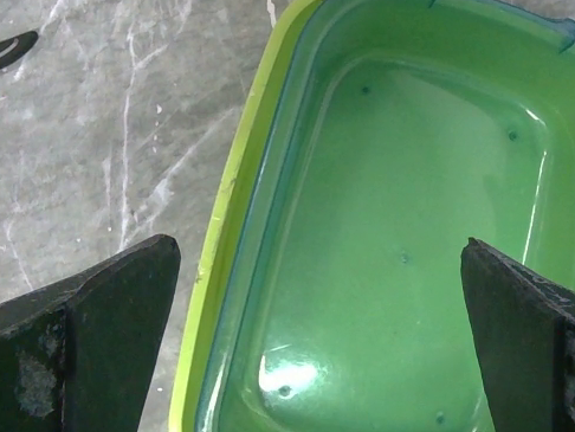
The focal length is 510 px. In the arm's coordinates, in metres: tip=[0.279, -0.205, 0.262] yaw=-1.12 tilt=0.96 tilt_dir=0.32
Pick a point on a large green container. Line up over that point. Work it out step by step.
Large green container: pixel (459, 129)
Spot straight below the gripper: (270, 227)
Error right in the image ≈ 0.150 m
Error up in the image ≈ 0.081 m
Image right, in the arm's axes = (cos(yaw), sin(yaw)) = (cos(-1.12), sin(-1.12)) = (0.436, -0.900)
Image up, in the arm's axes = (-sin(yaw), cos(yaw)) = (0.900, 0.436)
Move = error right * image right + error up * image up = 0.150 * (0.436, -0.900) + 0.081 * (0.900, 0.436) = (0.138, -0.100) m
New position = tip + move = (0.279, -0.205) + (0.138, -0.100) = (0.417, -0.305) m
Length of the move = sqrt(0.138^2 + (-0.100)^2) = 0.170 m
Lined up before moving (within 0.02 m)? 0.170 >= 0.02, so no
